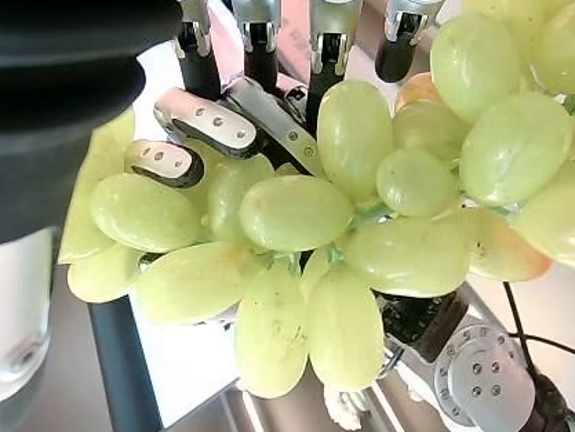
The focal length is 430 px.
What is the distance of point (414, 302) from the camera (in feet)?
0.828

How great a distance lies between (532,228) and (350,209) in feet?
0.150

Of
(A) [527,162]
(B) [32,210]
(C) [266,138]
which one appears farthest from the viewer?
(C) [266,138]

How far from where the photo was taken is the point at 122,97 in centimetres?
6.1

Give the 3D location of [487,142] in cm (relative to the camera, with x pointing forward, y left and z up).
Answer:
(10.2, -4.8, 1.7)

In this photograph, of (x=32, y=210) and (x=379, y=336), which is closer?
(x=32, y=210)

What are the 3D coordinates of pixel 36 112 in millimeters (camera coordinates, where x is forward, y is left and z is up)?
(53, 30, 13)

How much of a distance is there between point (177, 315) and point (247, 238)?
28 mm

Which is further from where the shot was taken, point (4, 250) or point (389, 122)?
point (389, 122)

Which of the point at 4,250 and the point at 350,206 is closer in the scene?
the point at 4,250

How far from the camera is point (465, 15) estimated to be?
0.107 m

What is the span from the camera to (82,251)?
13.4cm

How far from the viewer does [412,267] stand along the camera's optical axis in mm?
116

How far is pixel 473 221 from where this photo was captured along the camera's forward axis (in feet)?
0.414

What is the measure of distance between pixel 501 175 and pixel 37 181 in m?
0.095

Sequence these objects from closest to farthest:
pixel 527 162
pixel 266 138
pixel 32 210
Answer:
pixel 32 210 → pixel 527 162 → pixel 266 138

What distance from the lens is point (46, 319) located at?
8.5 centimetres

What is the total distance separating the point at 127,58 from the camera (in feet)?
0.197

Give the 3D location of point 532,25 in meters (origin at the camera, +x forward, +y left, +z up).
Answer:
(0.113, -0.066, 0.051)

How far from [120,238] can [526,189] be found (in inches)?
4.28

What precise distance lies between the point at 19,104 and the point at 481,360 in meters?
0.273

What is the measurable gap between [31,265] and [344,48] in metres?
0.131

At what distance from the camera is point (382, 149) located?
0.394 feet
